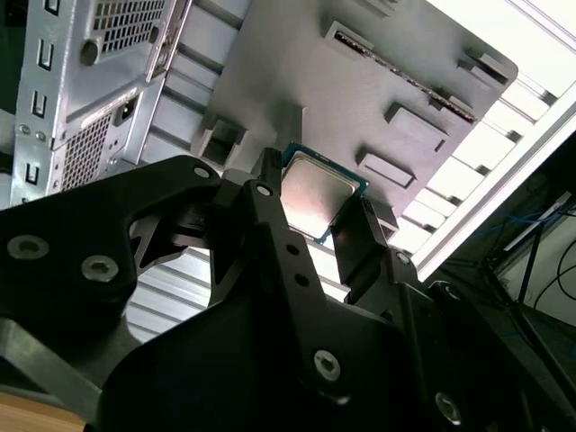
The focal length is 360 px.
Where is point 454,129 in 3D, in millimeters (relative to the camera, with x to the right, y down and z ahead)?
(150, -76, 319)

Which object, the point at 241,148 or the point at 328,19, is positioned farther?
the point at 241,148

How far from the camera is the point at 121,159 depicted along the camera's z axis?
338mm

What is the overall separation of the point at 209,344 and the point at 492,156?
35.5 centimetres

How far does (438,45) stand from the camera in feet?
0.928

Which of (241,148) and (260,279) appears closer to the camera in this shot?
(260,279)

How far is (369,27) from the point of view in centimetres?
27.7

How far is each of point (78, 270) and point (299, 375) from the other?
4.3 cm

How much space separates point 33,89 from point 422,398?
177 mm

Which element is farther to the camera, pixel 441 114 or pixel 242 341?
pixel 441 114

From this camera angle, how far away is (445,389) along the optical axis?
0.229 ft

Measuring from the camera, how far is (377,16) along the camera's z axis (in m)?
0.273

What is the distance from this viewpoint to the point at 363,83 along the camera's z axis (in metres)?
0.301

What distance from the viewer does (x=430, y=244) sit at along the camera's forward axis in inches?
15.61

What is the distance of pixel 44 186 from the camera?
17.3cm

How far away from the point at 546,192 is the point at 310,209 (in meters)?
1.443

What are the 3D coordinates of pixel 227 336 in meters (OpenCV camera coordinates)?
(-0.012, 0.023, 0.068)

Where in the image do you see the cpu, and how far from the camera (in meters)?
(315, 201), 0.149 meters
